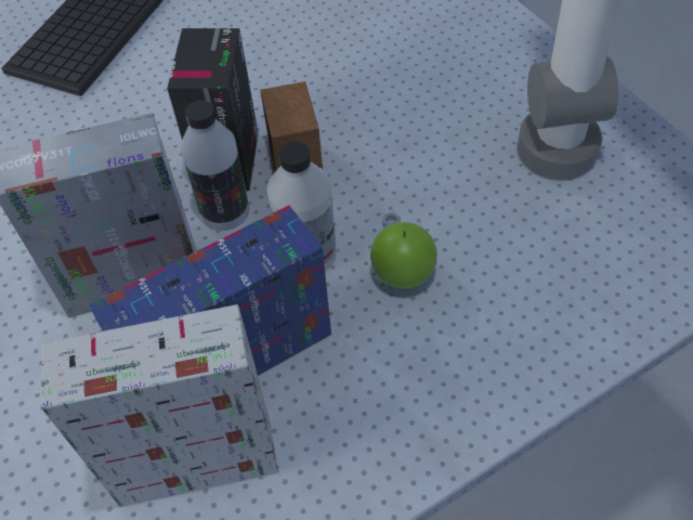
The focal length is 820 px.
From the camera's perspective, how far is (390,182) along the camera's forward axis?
1000 mm

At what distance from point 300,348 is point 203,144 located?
238 millimetres

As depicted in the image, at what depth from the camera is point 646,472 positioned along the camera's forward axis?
5.215 feet

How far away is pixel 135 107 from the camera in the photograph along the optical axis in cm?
109.3

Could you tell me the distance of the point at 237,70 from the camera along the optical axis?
91.2 cm

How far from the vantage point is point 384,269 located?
86.9 cm

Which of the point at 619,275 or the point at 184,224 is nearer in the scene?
the point at 184,224

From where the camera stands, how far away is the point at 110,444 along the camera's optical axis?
66.9cm

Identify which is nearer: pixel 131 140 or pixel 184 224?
pixel 131 140

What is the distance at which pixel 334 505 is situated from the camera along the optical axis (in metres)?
0.772

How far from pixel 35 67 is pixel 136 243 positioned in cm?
43.3

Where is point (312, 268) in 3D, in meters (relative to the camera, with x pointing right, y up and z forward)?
(-0.032, -0.008, 0.764)

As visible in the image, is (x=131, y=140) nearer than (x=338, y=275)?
Yes

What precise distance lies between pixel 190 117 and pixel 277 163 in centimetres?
14.2

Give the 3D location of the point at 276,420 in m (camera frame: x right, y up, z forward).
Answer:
(-0.071, -0.162, 0.824)

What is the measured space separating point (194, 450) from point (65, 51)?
679 millimetres

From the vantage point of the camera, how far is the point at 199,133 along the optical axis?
0.856 m
